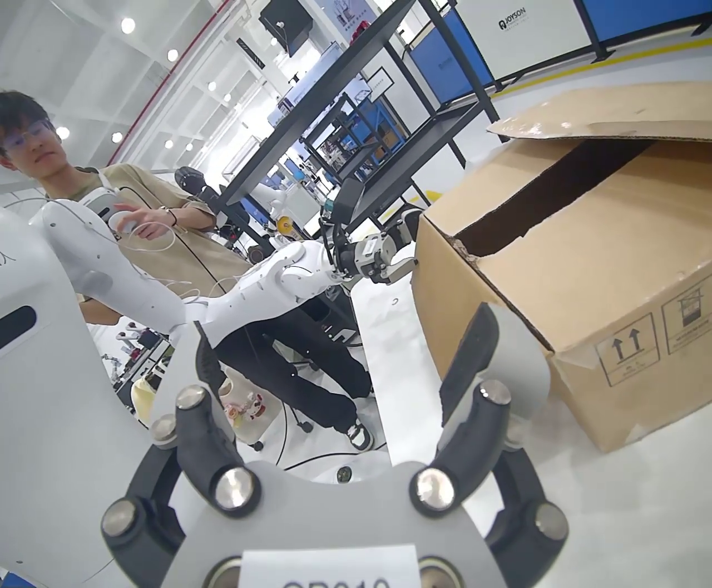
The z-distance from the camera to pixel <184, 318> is 0.552m.
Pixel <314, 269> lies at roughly 0.487m from the camera.
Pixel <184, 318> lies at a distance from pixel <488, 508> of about 0.584m.
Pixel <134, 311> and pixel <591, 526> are 0.672m apart.
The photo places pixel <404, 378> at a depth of 0.431m.
